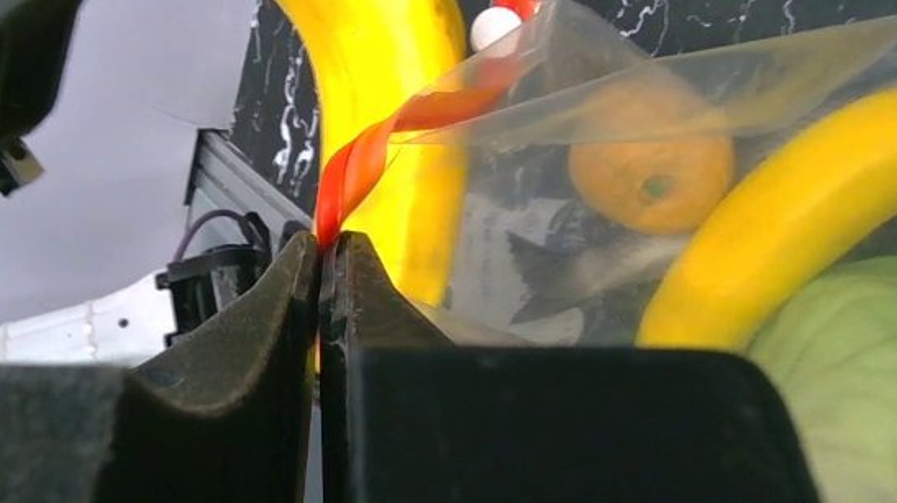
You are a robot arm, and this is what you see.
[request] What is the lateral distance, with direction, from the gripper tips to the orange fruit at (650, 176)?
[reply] 4.4 inches right
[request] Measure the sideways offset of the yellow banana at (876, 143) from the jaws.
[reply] 7.1 inches right
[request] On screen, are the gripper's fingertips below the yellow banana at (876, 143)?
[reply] yes
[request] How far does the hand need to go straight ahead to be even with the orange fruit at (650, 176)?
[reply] 2.9 inches
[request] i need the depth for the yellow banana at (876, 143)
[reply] 9.2 inches
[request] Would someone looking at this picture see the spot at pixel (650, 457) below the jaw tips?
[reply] yes
